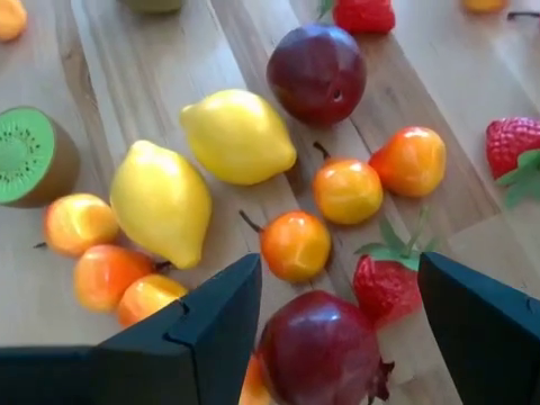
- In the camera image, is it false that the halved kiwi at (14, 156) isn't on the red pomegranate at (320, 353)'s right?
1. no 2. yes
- 1
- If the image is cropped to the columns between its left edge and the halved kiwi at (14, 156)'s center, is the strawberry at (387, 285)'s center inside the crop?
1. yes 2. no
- 2
